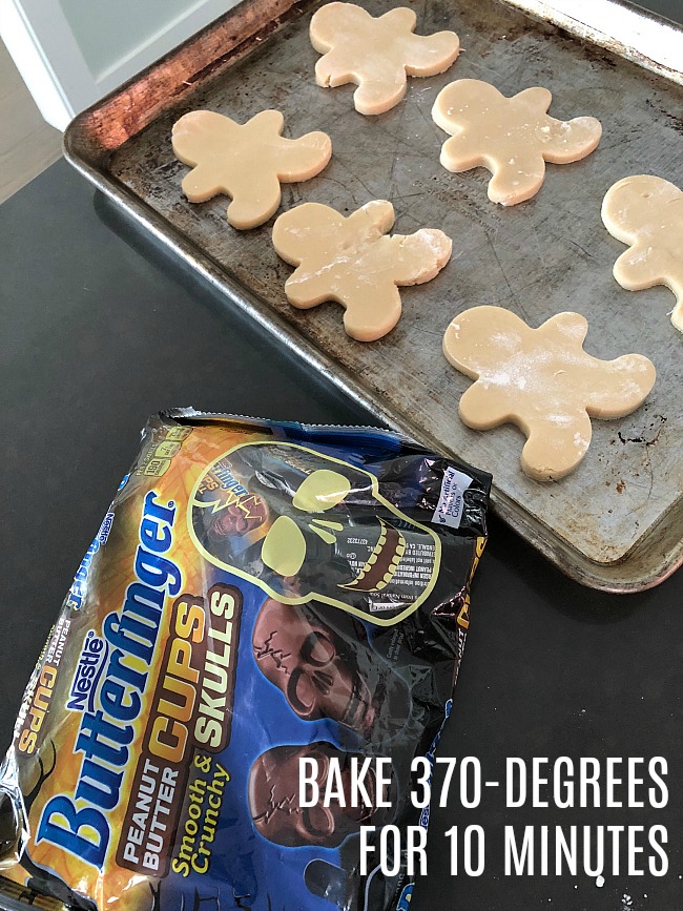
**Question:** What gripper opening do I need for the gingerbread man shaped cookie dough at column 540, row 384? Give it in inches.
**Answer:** Somewhere near 2.6 inches.

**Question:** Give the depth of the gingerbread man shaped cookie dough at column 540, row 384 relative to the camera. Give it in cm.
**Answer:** Around 53.7 centimetres.

